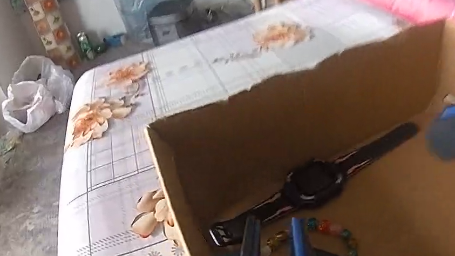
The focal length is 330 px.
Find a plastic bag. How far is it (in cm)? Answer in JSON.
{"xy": [35, 98], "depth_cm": 121.9}
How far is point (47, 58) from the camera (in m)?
1.52
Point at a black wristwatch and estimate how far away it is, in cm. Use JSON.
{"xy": [313, 187], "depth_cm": 27.9}
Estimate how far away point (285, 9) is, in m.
0.64
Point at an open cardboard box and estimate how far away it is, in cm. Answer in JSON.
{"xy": [432, 217], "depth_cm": 25.7}
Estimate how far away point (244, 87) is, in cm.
43.7
